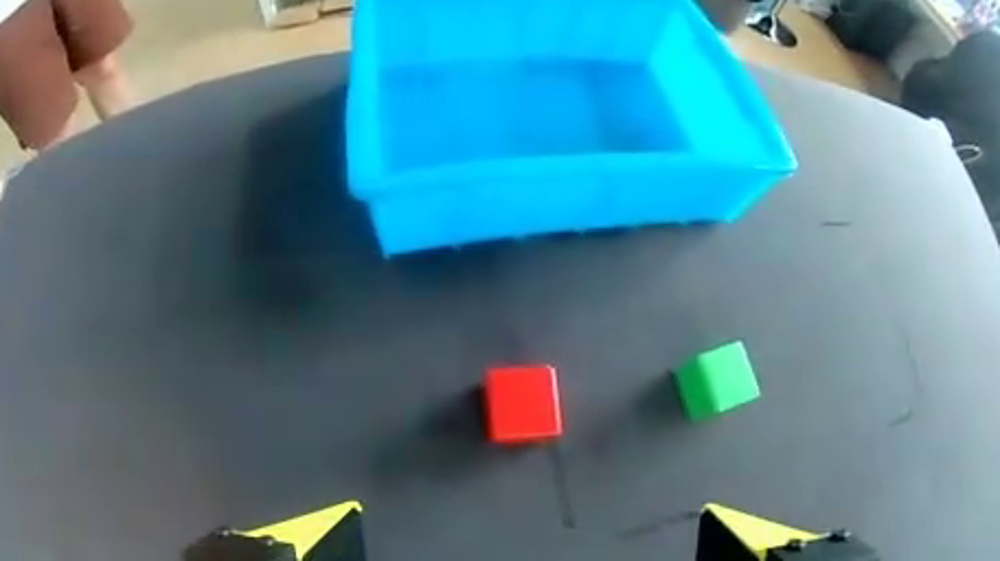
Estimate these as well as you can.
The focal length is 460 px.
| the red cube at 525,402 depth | 20 centimetres |
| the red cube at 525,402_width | 3 centimetres |
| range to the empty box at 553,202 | 21 centimetres |
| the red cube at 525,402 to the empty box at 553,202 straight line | 10 centimetres |
